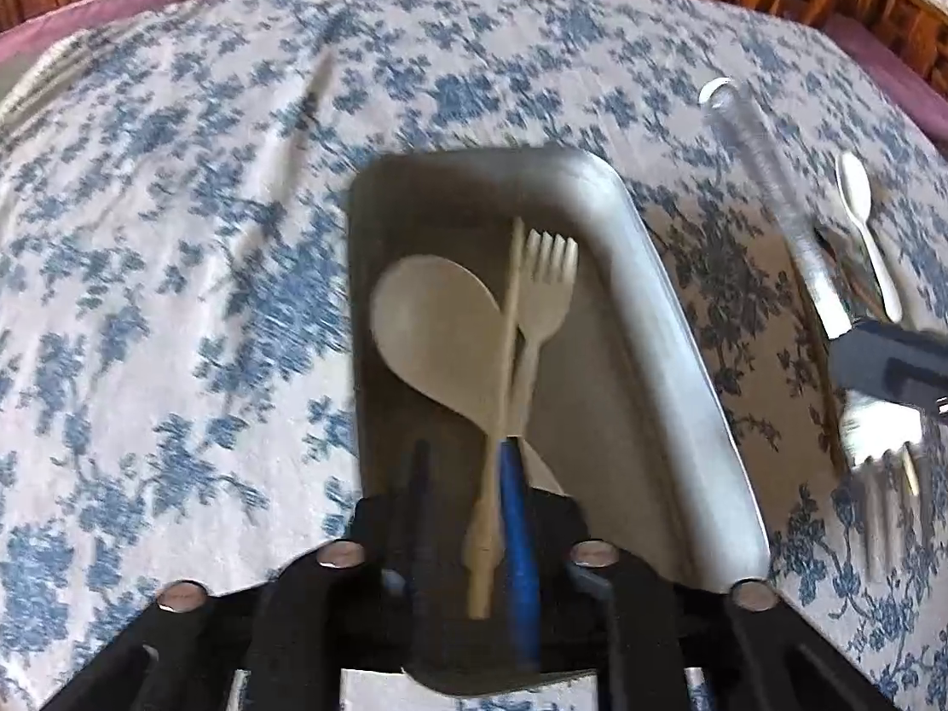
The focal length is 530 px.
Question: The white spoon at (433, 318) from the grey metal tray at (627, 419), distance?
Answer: 0.092m

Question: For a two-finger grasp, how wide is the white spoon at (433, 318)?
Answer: 0.055m

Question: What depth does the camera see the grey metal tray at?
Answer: 0.214m

